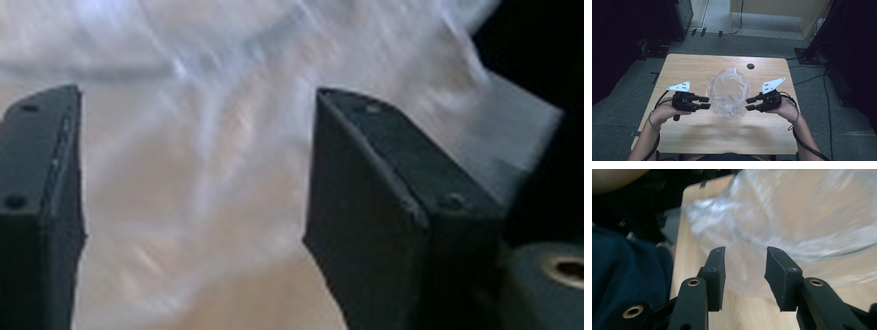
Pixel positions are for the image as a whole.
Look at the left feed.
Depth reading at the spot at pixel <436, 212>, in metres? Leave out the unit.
0.078
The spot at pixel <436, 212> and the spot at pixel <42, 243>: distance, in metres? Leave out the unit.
0.039
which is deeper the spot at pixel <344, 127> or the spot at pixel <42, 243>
spot at pixel <344, 127>
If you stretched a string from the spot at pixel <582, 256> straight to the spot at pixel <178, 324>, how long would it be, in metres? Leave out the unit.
0.223
